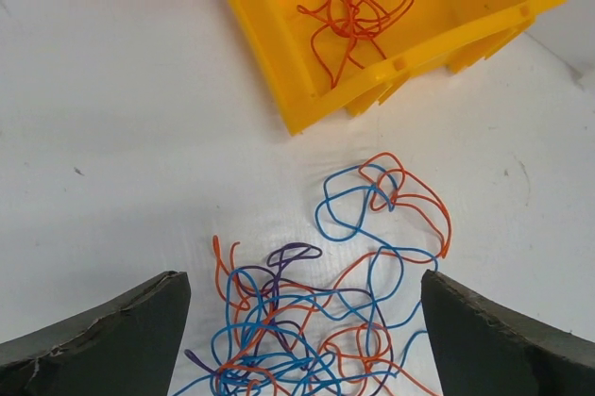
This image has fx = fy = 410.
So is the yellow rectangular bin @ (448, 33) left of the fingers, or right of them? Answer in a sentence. To grasp the yellow rectangular bin @ (448, 33), the jaws have to slide right.
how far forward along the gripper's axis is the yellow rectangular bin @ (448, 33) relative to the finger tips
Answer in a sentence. The gripper's remaining advance to be level with the yellow rectangular bin @ (448, 33) is 14 cm.
